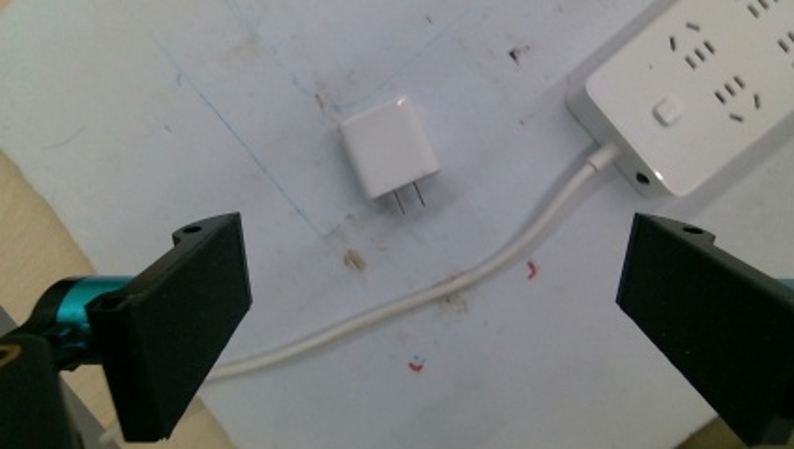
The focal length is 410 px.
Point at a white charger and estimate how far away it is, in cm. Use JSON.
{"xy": [390, 146], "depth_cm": 23.4}
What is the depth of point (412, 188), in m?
0.259
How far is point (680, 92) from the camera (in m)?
0.222
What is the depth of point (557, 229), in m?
0.255
